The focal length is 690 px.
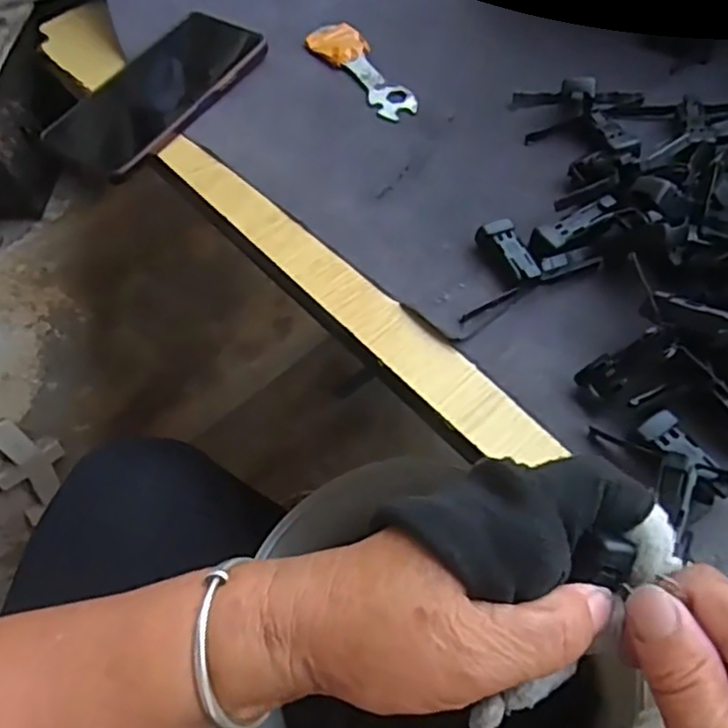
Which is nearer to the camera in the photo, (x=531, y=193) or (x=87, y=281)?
(x=531, y=193)

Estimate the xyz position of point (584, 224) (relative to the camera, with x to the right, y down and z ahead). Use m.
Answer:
(0.121, -0.077, 0.377)

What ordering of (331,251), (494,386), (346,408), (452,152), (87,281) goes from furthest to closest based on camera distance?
(346,408)
(87,281)
(452,152)
(331,251)
(494,386)

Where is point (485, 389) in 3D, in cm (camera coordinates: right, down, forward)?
(6.1, 1.3, 34.6)

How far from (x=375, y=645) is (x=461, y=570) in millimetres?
33

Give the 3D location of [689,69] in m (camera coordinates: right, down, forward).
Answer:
(0.220, -0.199, 0.462)

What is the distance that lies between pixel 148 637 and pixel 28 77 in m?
0.493

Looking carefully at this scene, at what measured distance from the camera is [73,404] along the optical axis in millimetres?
719

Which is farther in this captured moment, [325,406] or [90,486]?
[325,406]

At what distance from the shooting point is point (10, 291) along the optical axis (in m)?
0.592

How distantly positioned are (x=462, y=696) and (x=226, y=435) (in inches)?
28.89

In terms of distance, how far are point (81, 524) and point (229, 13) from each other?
1.301ft

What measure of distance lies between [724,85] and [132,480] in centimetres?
47.4

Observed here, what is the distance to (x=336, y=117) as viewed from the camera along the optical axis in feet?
1.540

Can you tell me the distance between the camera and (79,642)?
0.235m

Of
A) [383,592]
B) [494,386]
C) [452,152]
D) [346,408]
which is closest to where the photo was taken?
[383,592]

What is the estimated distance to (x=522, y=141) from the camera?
0.439 m

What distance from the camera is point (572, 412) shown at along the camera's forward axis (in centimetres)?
33.3

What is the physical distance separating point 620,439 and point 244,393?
0.648 m

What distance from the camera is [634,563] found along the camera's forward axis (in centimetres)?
22.5

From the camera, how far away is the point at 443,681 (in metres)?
0.198

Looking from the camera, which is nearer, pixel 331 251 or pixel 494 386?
pixel 494 386

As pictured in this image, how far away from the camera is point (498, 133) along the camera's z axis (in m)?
0.445
